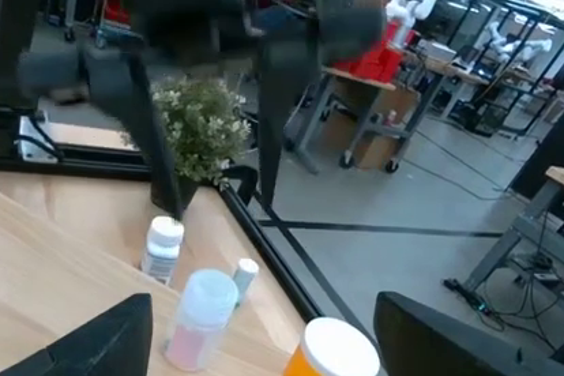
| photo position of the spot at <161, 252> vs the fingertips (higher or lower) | higher |
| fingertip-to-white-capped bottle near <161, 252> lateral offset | 7.9 cm left |
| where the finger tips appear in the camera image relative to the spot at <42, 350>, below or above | above |
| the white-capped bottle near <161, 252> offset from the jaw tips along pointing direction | 37.6 cm |
